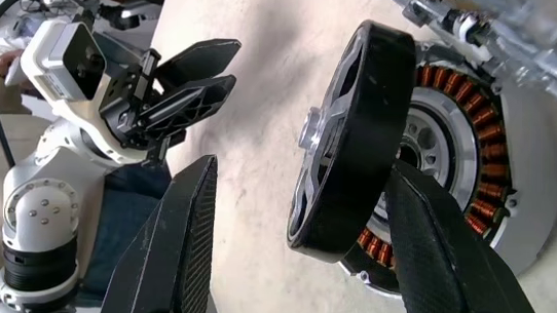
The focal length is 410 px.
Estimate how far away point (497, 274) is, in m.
0.065
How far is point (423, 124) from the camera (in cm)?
14.1
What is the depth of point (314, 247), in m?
0.097
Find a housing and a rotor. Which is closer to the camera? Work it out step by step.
Housing: at (534, 173), depth ≈ 12.5 cm
Rotor: at (350, 142), depth ≈ 9.2 cm
Depths: 9.2 < 12.5
Answer: rotor
